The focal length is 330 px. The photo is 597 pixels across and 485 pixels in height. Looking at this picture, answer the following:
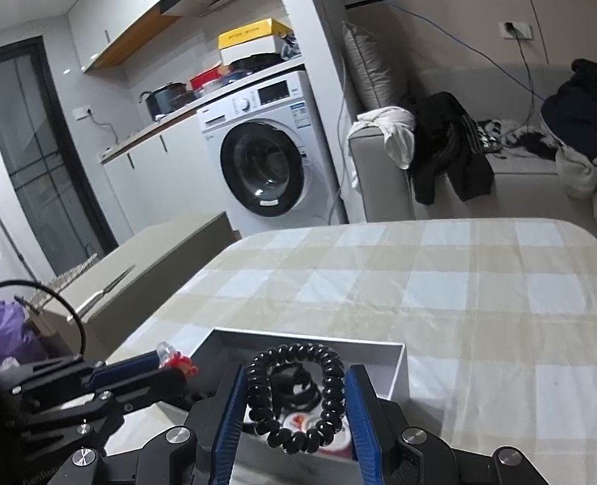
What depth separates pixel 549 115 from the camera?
2.885 feet

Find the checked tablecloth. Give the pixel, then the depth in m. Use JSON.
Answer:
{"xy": [474, 291], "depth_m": 0.328}

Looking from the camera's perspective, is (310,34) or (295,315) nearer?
(295,315)

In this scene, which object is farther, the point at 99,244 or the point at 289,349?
the point at 99,244

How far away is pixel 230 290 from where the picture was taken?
1.634ft

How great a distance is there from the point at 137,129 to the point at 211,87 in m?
1.208

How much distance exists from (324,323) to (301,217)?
1176 millimetres

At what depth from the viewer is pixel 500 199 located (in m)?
0.918

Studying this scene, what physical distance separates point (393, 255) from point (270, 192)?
45.09 inches

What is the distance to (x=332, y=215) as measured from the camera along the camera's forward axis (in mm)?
1484

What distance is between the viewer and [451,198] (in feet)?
3.278

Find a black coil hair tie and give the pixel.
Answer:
(297, 397)

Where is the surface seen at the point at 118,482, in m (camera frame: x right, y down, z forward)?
(-0.044, 0.056, 0.053)

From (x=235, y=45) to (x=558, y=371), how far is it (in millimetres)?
1682

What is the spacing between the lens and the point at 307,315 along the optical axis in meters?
0.383

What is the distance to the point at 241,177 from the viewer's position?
157.3cm

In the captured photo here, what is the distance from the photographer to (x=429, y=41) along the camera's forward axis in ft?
4.464

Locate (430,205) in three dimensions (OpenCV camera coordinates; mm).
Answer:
(442, -135, 1036)

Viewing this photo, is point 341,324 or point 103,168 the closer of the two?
point 341,324
